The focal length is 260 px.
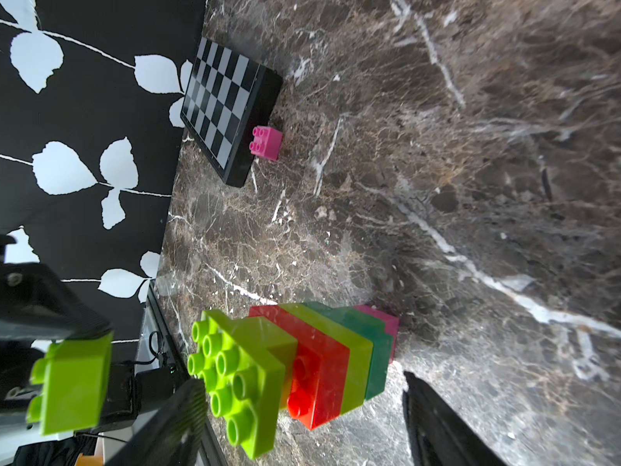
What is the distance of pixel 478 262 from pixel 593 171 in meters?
0.063

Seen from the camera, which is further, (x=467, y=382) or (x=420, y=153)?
(x=420, y=153)

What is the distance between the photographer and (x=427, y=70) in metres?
0.193

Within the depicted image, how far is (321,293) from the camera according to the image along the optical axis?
24.4 centimetres

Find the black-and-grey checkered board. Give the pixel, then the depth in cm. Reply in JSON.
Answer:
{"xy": [227, 108], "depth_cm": 36.4}

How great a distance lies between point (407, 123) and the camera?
7.85 inches

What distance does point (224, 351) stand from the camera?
0.104 meters

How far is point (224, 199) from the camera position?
1.348ft

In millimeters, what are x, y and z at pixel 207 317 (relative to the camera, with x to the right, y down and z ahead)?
(-53, 41, 131)

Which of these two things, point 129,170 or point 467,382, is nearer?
point 467,382

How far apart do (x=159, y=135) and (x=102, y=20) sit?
0.203m

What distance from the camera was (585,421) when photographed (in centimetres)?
12.1

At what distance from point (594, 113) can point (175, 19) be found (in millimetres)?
711

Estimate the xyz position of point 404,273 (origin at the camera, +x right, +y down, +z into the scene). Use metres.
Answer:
(0.067, 0.028, 0.189)

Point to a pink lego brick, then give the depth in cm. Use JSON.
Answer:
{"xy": [266, 141], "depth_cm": 30.1}

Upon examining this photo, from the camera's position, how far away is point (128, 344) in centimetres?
69.2

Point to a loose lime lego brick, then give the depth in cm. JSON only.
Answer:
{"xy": [70, 383], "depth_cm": 11.0}

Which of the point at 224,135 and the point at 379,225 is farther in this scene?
the point at 224,135

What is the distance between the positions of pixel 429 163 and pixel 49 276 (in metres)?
0.253

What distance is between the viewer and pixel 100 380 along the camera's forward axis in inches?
4.56
